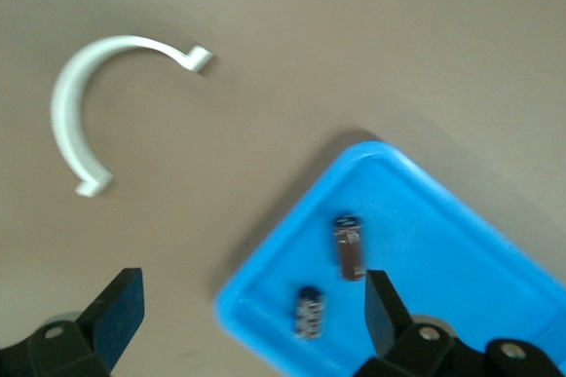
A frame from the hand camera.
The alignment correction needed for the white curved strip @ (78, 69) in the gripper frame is 18 cm left and 12 cm up.
